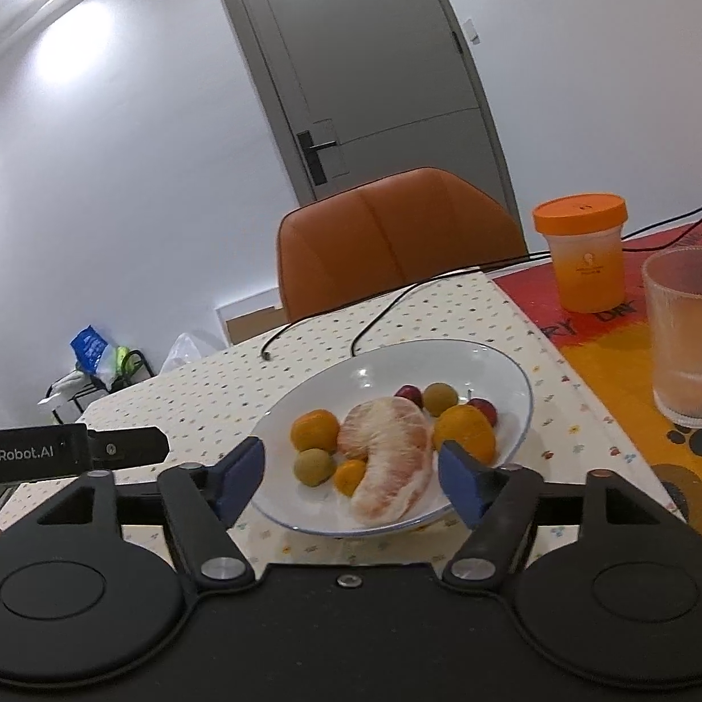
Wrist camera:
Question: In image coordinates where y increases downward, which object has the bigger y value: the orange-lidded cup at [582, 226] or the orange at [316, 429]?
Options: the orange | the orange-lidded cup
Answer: the orange

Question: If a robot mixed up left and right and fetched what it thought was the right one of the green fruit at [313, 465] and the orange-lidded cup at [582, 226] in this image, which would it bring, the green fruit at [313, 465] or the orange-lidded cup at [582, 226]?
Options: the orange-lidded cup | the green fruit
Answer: the green fruit

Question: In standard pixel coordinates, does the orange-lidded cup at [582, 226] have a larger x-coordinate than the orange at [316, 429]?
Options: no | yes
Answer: yes

